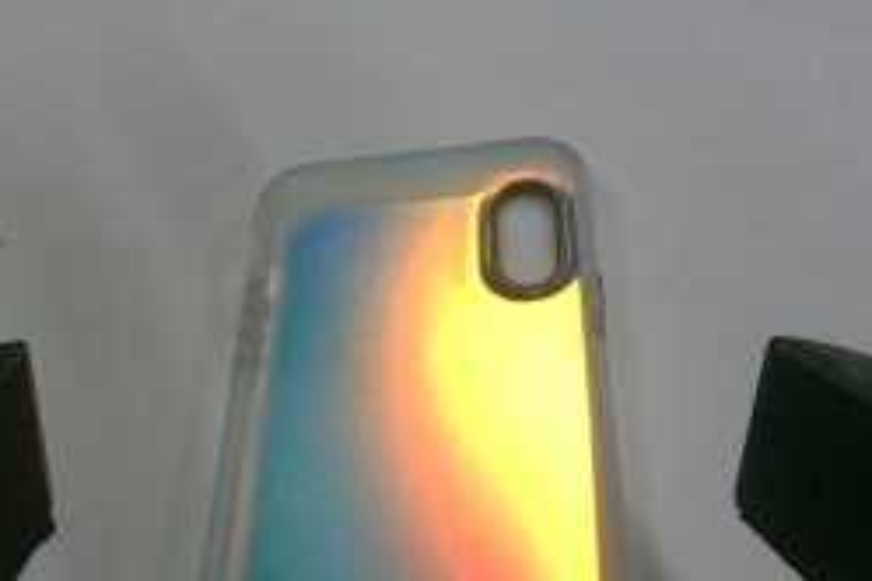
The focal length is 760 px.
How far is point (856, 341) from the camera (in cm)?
14.4
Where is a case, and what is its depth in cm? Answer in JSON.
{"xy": [439, 530], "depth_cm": 14.2}
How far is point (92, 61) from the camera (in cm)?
23.7
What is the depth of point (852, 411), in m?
0.074
